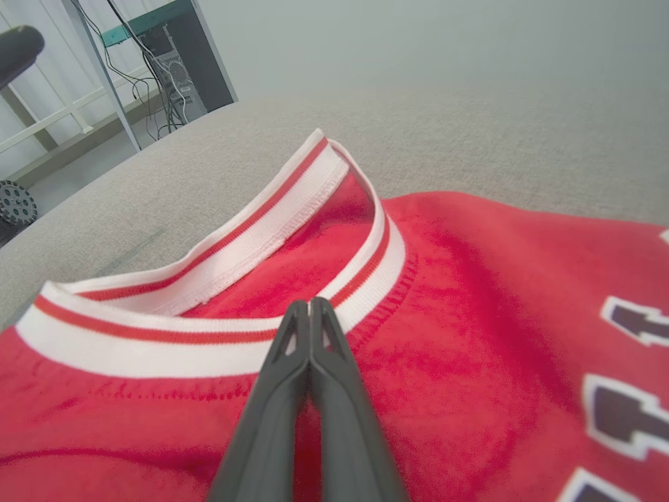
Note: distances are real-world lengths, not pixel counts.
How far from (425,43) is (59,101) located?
1.978 metres

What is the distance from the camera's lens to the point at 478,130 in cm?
23.9

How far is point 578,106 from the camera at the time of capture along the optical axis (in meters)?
0.236

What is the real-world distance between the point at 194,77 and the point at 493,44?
114.9 cm

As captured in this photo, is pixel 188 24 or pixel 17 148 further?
pixel 17 148

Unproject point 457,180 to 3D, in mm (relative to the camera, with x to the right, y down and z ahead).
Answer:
(66, -38, 196)

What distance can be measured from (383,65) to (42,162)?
1855mm

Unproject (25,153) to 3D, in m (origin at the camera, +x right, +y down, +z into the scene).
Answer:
(-1.587, -0.511, 1.636)

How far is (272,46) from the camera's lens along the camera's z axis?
0.765m

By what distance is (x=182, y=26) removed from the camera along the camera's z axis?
3.995ft

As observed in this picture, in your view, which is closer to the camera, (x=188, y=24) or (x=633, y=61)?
(x=633, y=61)

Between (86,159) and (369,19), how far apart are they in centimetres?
169.2

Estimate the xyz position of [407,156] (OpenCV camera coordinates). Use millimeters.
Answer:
(46, -61, 232)

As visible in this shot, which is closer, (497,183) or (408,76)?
(497,183)

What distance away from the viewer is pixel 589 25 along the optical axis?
46.3cm

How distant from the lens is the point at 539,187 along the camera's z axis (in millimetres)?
174

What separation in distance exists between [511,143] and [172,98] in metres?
1.415

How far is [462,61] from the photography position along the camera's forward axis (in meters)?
0.575

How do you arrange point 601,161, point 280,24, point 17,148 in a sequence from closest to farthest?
1. point 601,161
2. point 280,24
3. point 17,148

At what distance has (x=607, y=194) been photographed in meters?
0.160

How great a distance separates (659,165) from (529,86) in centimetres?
14.8

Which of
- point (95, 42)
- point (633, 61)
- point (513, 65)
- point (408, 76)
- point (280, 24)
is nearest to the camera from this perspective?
point (633, 61)

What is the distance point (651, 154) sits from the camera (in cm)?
17.5
